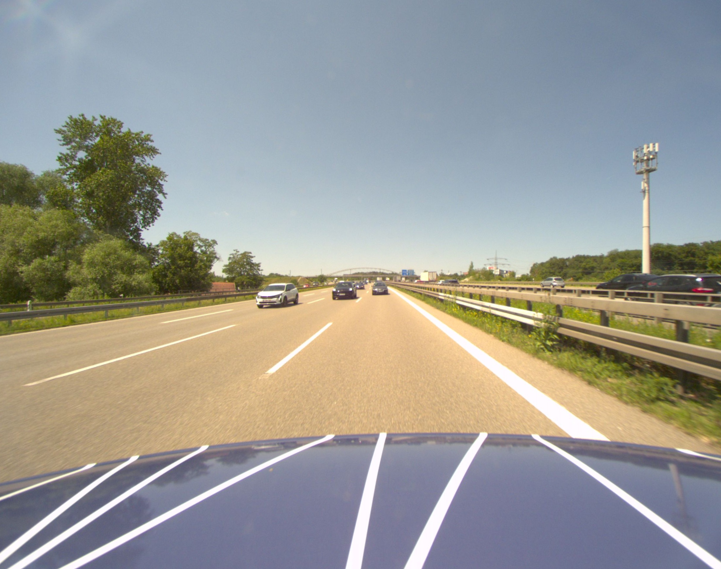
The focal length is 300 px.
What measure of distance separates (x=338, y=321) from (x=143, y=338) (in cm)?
656

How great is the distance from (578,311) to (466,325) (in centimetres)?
503

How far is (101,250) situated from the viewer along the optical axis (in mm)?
39455

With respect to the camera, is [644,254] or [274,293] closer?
[274,293]

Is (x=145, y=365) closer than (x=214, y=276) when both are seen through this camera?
Yes

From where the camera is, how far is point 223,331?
36.8ft

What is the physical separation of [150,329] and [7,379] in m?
6.33

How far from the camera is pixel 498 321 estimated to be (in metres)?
9.48

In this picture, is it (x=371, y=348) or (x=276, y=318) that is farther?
(x=276, y=318)

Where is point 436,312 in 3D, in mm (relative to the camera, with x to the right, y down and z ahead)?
(3864, 1384, 14552)

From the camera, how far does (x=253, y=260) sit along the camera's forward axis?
80.2 meters

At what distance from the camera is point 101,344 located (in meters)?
9.74

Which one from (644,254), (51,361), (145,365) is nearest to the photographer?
(145,365)

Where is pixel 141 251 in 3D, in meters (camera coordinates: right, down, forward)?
(-34.80, -5.25, 50.89)

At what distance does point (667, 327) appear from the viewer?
3394 millimetres

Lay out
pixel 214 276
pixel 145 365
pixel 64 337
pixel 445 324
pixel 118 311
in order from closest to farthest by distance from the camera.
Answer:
pixel 145 365 < pixel 445 324 < pixel 64 337 < pixel 118 311 < pixel 214 276

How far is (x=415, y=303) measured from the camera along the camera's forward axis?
19750mm

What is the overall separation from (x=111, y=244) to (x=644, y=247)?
345ft

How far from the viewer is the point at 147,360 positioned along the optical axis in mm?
7354

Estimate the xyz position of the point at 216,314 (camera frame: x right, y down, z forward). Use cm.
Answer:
(-815, 174, 1777)

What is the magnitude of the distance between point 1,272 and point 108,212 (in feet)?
47.4

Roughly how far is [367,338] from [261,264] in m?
77.6

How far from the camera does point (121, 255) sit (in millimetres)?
40164
